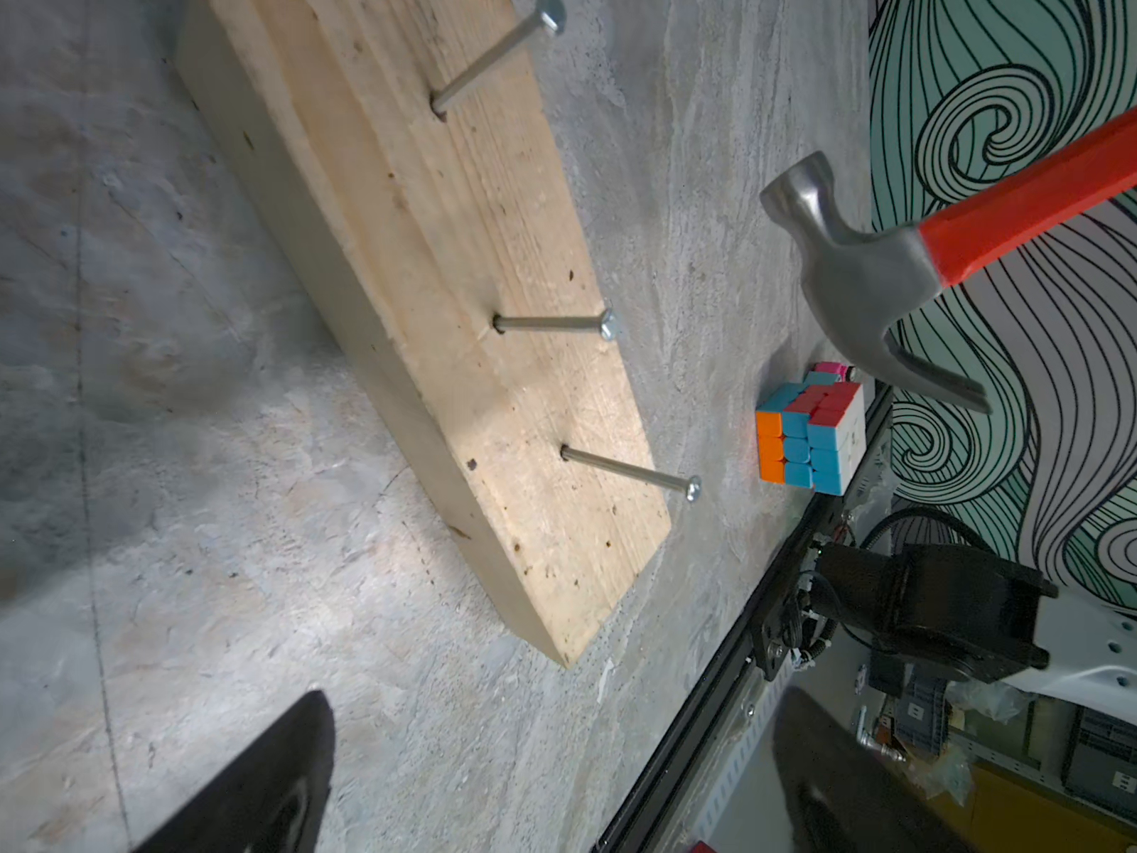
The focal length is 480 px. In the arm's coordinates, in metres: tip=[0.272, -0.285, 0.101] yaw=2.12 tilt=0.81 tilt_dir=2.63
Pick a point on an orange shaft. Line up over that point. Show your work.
Orange shaft: pixel (956, 235)
Where the gripper would land: (369, 572)
Error right in the image ~ 0.131 m
Error up in the image ~ 0.101 m
Image right, in the arm's axes = (cos(yaw), sin(yaw)) = (cos(2.12), sin(2.12)) = (-0.522, 0.853)
Image up, in the arm's axes = (-sin(yaw), cos(yaw)) = (-0.853, -0.522)
Move = error right * image right + error up * image up = 0.131 * (-0.522, 0.853) + 0.101 * (-0.853, -0.522) = (-0.155, 0.059) m
Target = tip + move = (0.272, -0.285) + (-0.155, 0.059) = (0.117, -0.226) m
Distance to move = sqrt((-0.155)**2 + 0.059**2) = 0.166 m
Lined up before moving (within 0.02 m)? 0.166 >= 0.02, so no
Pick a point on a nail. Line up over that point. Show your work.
Nail: pixel (450, 90)
Where the gripper would land: (369, 572)
Error right in the image ~ 0.005 m
Error up in the image ~ 0.126 m
Image right, in the arm's axes = (cos(yaw), sin(yaw)) = (cos(2.12), sin(2.12)) = (-0.522, 0.853)
Image up, in the arm's axes = (-sin(yaw), cos(yaw)) = (-0.853, -0.522)
Move = error right * image right + error up * image up = 0.005 * (-0.522, 0.853) + 0.126 * (-0.853, -0.522) = (-0.110, -0.062) m
Target = tip + move = (0.272, -0.285) + (-0.110, -0.062) = (0.162, -0.347) m
Distance to move = sqrt((-0.110)**2 + (-0.062)**2) = 0.126 m
Lined up before moving (within 0.02 m)? 0.126 >= 0.02, so no
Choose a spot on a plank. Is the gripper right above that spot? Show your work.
Plank: pixel (421, 220)
Where the gripper would land: (369, 572)
Error right in the image ~ 0.001 m
Error up in the image ~ 0.098 m
Image right, in the arm's axes = (cos(yaw), sin(yaw)) = (cos(2.12), sin(2.12)) = (-0.522, 0.853)
Image up, in the arm's axes = (-sin(yaw), cos(yaw)) = (-0.853, -0.522)
Move = error right * image right + error up * image up = 0.001 * (-0.522, 0.853) + 0.098 * (-0.853, -0.522) = (-0.084, -0.050) m
Target = tip + move = (0.272, -0.285) + (-0.084, -0.050) = (0.188, -0.335) m
Distance to move = sqrt((-0.084)**2 + (-0.050)**2) = 0.098 m
Lined up (within 0.02 m)? 0.098 >= 0.02, so no
